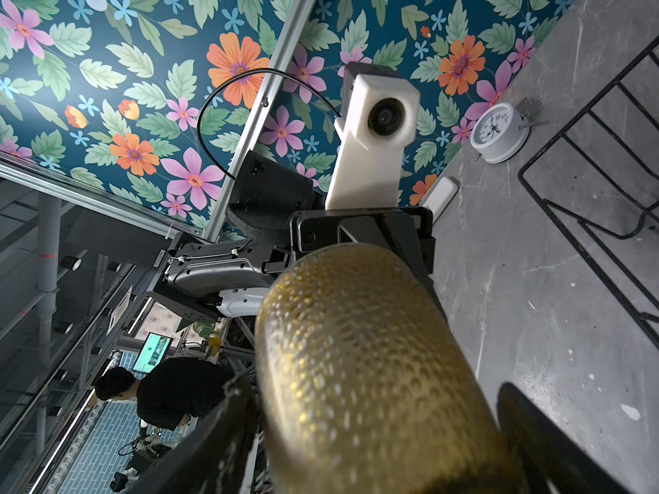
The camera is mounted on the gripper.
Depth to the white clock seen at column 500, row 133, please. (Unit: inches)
15.8
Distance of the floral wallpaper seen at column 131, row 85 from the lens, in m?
0.592
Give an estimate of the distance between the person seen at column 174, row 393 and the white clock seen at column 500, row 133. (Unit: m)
2.806
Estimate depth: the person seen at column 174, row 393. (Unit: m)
2.447
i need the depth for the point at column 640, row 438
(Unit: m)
0.198
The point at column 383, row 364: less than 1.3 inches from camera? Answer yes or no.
no
